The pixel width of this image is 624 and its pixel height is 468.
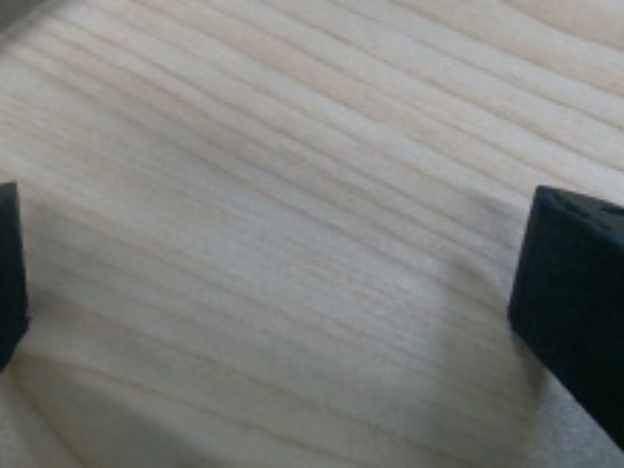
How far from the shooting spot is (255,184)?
11.2 centimetres

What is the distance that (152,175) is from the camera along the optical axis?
0.110 m

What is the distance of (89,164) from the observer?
0.109 metres

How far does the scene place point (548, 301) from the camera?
0.290 feet

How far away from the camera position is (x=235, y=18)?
5.03 inches

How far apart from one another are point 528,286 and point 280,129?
5.1 centimetres

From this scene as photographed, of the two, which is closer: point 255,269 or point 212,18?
point 255,269

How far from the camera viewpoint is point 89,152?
0.110 metres

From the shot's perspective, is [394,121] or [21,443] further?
[394,121]

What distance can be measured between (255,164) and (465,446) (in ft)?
0.187

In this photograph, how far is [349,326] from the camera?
0.104 metres

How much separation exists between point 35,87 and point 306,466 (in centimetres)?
8.5

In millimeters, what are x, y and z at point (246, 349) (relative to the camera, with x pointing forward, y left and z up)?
(100, 11, -18)

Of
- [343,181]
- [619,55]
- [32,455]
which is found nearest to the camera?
[32,455]

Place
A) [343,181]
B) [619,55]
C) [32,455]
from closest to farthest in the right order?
[32,455] → [343,181] → [619,55]

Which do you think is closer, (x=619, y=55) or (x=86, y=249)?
(x=86, y=249)

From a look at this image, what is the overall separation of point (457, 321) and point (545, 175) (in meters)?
0.035

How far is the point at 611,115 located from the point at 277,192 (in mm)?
68

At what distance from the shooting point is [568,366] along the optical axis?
0.088m

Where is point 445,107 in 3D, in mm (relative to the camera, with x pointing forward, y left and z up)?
(125, -25, 25)

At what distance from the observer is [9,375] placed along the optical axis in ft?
0.302

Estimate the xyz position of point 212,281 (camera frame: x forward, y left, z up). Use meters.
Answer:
(0.104, 0.017, -0.008)
